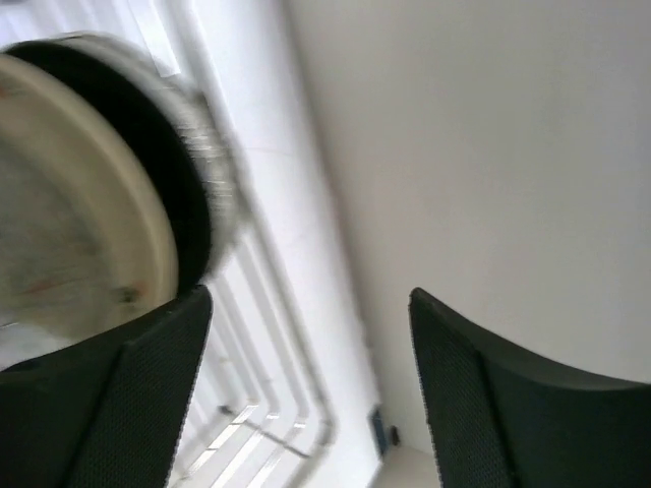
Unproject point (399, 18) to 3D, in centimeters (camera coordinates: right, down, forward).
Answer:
(6.6, -20.9, 35.7)

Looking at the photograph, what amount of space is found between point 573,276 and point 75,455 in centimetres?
42.7

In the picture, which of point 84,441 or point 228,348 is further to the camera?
point 228,348

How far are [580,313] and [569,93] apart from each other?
21.9 centimetres

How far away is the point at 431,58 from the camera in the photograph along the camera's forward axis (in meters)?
0.359

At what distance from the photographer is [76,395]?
0.223 ft

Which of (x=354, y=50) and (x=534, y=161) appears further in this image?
(x=354, y=50)

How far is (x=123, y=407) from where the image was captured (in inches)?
3.31

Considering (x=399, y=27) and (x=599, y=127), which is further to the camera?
(x=399, y=27)

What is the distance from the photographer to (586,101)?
30.9 centimetres

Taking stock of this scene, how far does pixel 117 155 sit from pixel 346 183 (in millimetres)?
350

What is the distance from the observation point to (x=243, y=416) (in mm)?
417

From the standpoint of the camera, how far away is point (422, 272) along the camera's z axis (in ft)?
1.615

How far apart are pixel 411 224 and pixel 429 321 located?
35.9 cm

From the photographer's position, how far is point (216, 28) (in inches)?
14.12

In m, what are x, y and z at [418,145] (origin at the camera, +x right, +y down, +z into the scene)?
(0.096, -0.107, 0.410)

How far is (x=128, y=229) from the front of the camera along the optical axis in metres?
0.172
